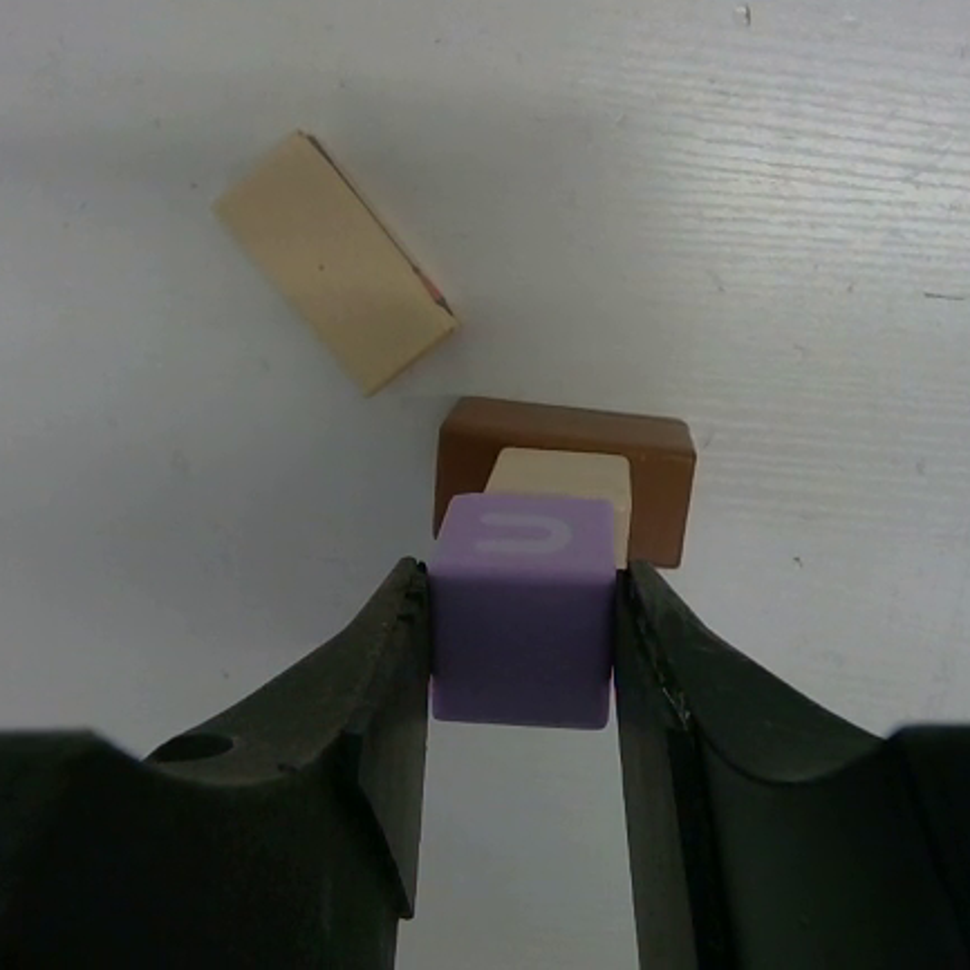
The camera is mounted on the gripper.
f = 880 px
If the robot picked up the light tan rectangular wooden block at pixel 334,258, which way would it have to carry it in the image to reach the flat dark brown wooden block at pixel 570,440, down or up? -> Down.
When the light tan rectangular wooden block at pixel 334,258 is moved to the small purple wooden cube at pixel 523,630, does it go right or left in the photo? -> Right.
Look at the small purple wooden cube at pixel 523,630. Is the flat dark brown wooden block at pixel 570,440 closer to the camera than that, or farther? -> Farther.
